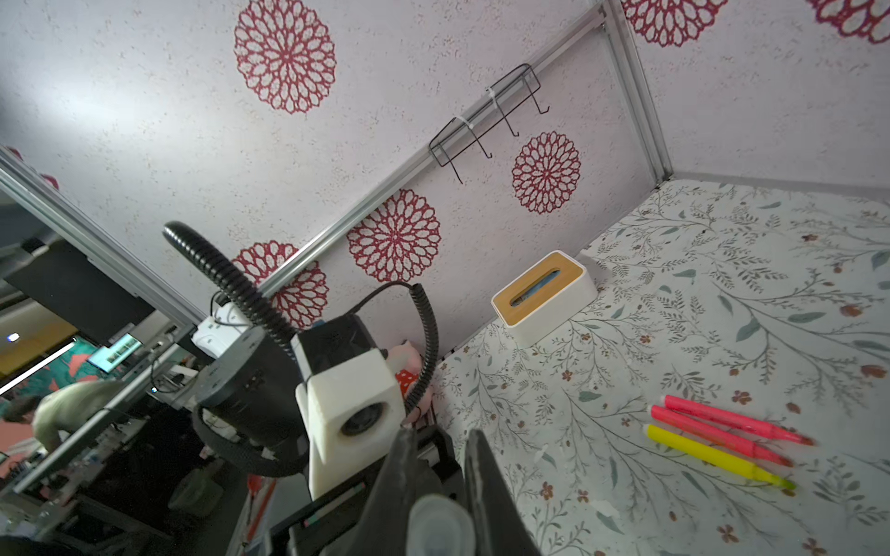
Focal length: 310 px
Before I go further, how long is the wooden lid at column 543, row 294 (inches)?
My estimate is 6.8 inches.
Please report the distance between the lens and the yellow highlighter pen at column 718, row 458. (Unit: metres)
0.319 metres, roughly.
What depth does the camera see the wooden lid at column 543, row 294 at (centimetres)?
Around 58.9 centimetres.
